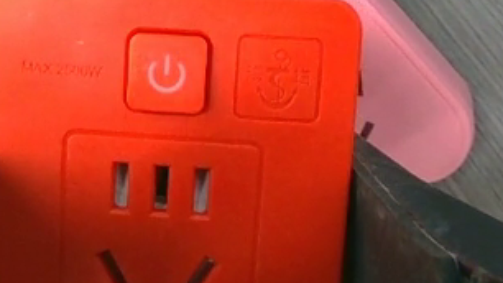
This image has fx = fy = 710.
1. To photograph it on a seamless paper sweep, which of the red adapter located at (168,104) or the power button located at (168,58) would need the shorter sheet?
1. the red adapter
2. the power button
2
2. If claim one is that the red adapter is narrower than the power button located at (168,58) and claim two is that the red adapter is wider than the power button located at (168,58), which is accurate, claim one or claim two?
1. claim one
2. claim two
2
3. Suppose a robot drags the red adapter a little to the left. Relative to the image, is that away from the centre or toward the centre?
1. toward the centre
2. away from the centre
2
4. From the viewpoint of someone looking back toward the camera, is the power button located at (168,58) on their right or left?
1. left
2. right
2
